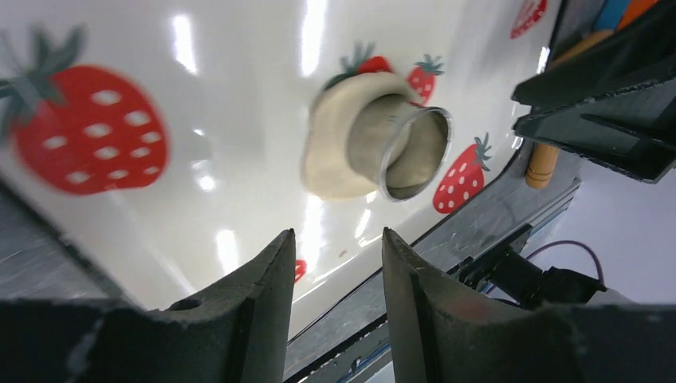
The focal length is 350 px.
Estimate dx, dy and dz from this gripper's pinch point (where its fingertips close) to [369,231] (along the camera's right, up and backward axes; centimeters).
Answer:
(2.3, -1.3, -12.9)

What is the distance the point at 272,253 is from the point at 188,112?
76 mm

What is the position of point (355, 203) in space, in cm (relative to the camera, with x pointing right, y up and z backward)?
(0.8, -0.8, -24.9)

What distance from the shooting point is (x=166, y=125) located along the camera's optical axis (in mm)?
142

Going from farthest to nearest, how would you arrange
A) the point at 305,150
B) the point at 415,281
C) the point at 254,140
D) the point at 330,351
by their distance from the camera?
1. the point at 330,351
2. the point at 305,150
3. the point at 254,140
4. the point at 415,281

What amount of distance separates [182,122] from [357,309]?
26.1cm

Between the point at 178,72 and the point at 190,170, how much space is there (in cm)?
4.4

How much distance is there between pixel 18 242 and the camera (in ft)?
0.427

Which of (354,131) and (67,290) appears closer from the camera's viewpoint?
(67,290)

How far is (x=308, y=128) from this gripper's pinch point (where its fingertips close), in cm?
6.7

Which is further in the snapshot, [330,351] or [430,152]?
[330,351]

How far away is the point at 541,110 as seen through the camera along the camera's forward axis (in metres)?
0.209

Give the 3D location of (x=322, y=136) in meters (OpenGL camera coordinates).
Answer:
(-0.012, 0.032, -0.194)

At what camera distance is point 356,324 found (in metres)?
0.363

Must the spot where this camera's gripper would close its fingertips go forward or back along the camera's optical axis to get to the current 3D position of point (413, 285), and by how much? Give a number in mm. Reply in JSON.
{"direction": "back", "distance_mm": 63}

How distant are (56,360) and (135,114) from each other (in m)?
0.125

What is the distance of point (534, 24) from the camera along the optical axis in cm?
27.8

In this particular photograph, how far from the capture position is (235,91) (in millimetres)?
153

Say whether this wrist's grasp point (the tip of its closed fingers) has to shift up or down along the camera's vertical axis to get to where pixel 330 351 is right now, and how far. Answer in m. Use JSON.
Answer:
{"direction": "down", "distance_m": 0.146}

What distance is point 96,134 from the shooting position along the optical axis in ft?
0.419

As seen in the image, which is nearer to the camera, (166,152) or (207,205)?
(166,152)

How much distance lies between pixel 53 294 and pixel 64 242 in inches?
1.07

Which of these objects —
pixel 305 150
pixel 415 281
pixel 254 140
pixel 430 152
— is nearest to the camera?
pixel 415 281

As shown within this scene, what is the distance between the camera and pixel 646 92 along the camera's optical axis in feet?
0.600

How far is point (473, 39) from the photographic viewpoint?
238 millimetres

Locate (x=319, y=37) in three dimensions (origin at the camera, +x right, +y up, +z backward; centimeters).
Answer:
(-1.2, 7.4, -16.4)

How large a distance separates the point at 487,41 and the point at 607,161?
0.377 ft
